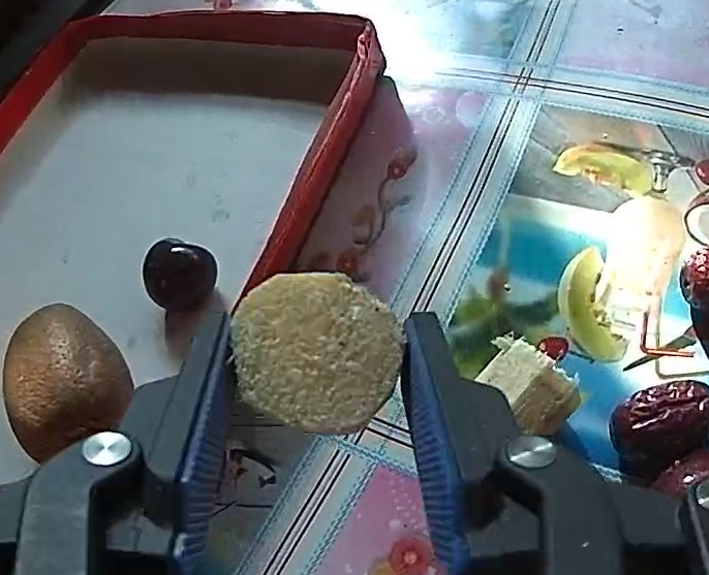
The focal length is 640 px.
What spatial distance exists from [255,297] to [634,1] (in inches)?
9.33

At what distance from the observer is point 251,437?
20.4cm

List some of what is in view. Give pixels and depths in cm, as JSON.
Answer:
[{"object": "tablecloth", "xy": [684, 31], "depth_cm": 23.4}, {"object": "round fruit slice", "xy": [319, 353], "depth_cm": 11.5}]

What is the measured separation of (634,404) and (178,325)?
0.158 m

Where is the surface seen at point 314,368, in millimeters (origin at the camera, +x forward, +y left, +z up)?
(114, 7, -15)

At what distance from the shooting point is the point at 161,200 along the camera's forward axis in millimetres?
265

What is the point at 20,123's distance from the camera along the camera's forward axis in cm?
31.2

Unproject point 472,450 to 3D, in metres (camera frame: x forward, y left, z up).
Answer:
(0.087, -0.017, -0.023)

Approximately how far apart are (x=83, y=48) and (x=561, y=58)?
268 mm

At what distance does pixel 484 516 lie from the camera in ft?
0.257

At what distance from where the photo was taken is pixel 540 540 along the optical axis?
0.231 ft

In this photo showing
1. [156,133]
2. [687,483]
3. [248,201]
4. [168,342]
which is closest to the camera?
[687,483]

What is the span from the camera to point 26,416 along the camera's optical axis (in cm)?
17.9

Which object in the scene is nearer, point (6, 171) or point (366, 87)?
point (366, 87)

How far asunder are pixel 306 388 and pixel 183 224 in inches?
6.32

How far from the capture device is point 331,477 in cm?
19.0

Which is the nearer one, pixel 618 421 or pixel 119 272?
pixel 618 421

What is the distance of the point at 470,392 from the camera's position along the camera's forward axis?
0.100 meters
